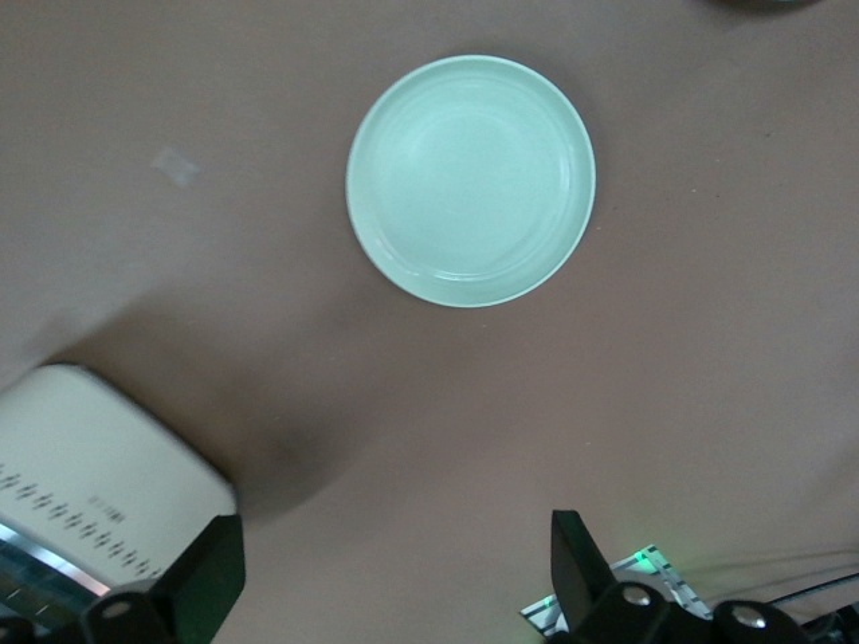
(1) In the wrist camera image, what side-to-side and up-down translation aligns the tool tip with the mint-green plate at (469, 181)?
a: left: 39 mm, then down: 159 mm
b: right: 39 mm, then up: 159 mm
c: right: 39 mm, then down: 159 mm
d: left: 39 mm, then up: 159 mm
Solution: b
(2) What's the along-axis gap between the gripper tips and the toaster at (97, 483)?
a: 541 mm
b: 125 mm
c: 260 mm
Solution: c
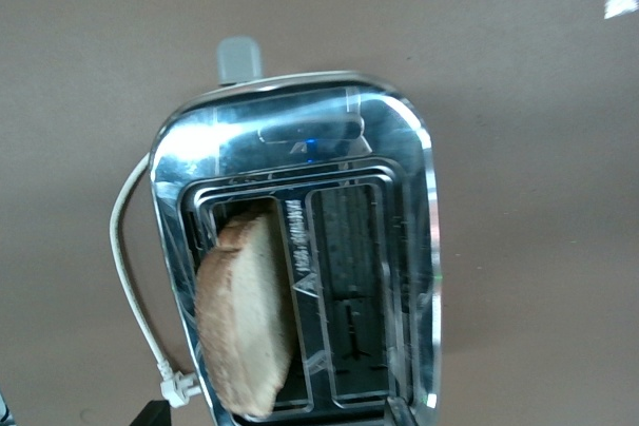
(3) In the wrist camera image, what side-to-side and up-down translation aligns the tool tip with the toaster at (386, 138)?
a: right: 50 mm, then down: 117 mm
b: right: 50 mm, then up: 117 mm
c: left: 50 mm, then up: 117 mm
d: left: 50 mm, then down: 117 mm
Solution: b
(4) What's the along-axis gap between the gripper tips and the toaster at (386, 138)?
a: 24 mm
b: 45 mm
c: 153 mm
d: 83 mm
Solution: b
